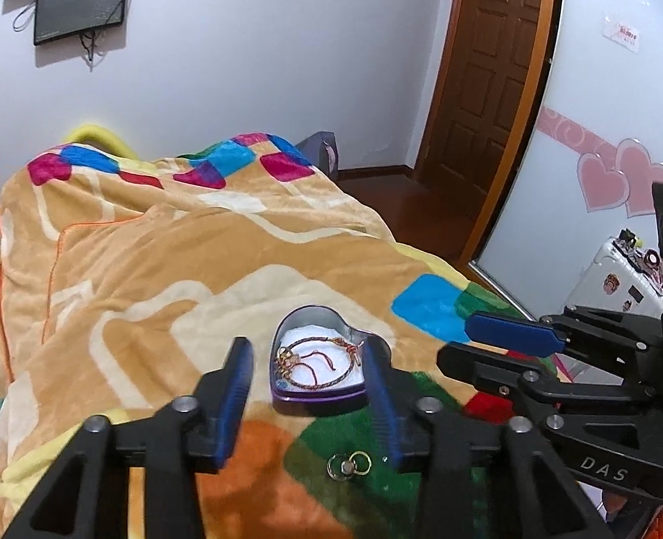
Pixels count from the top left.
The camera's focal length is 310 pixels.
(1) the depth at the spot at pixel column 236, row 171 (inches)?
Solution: 27.5 in
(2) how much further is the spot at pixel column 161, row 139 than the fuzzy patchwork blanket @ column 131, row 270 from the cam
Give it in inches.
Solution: 35.0 in
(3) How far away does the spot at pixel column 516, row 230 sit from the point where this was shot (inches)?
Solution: 43.7 in
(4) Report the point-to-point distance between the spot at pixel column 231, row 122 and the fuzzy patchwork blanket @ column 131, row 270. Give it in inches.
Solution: 51.1 in
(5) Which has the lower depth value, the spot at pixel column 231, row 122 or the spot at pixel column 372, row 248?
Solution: The spot at pixel column 372, row 248
